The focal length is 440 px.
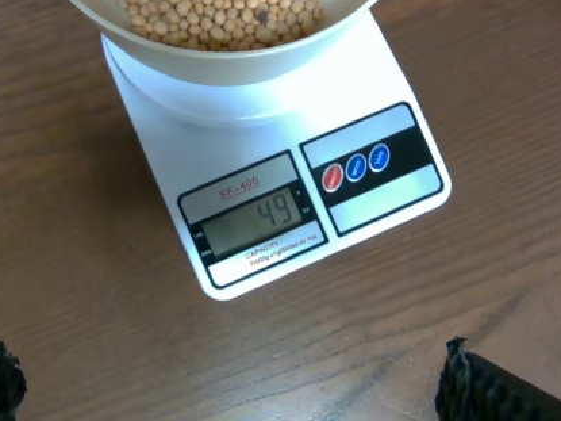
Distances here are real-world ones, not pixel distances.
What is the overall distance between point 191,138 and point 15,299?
0.135m

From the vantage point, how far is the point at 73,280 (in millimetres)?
239

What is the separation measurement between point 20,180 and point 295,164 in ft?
0.528

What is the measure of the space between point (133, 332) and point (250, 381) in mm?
72

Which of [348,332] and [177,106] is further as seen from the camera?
[348,332]

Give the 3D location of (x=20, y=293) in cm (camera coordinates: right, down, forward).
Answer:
(-14.8, 4.7, 23.4)

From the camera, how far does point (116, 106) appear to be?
0.851 feet

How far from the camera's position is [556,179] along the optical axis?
11.20 inches

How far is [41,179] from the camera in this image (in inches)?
9.68

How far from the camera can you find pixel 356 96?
255 millimetres

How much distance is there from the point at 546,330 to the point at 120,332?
0.802 feet

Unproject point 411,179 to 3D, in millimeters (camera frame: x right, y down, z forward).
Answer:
(72, -17, 255)

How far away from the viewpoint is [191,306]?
245mm

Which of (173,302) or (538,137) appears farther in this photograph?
(538,137)

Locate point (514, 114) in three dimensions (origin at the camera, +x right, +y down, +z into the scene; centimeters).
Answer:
(14.4, -5.9, 29.0)

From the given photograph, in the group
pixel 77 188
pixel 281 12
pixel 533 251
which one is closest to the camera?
pixel 281 12

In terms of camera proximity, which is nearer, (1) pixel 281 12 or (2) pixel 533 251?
(1) pixel 281 12

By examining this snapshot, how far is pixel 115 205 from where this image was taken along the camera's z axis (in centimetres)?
24.9

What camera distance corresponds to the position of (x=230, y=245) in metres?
0.237

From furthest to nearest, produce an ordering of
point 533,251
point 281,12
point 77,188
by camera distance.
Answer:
point 533,251, point 77,188, point 281,12

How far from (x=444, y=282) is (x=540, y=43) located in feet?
0.552

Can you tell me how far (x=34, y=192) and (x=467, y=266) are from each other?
0.258 metres

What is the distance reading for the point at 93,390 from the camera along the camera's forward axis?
0.231m
